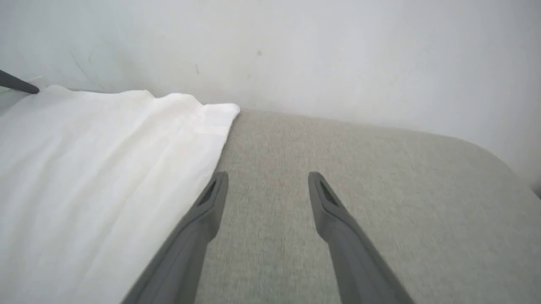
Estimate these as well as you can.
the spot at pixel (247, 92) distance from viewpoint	45.9 centimetres.
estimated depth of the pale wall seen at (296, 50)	38.3 centimetres.
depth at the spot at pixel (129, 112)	26.3 centimetres.
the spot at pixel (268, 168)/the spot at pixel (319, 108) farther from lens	The spot at pixel (319, 108).
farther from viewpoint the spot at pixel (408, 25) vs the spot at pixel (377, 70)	The spot at pixel (377, 70).
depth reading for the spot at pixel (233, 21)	35.6 centimetres.
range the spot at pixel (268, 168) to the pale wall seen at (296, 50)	26.6 centimetres.
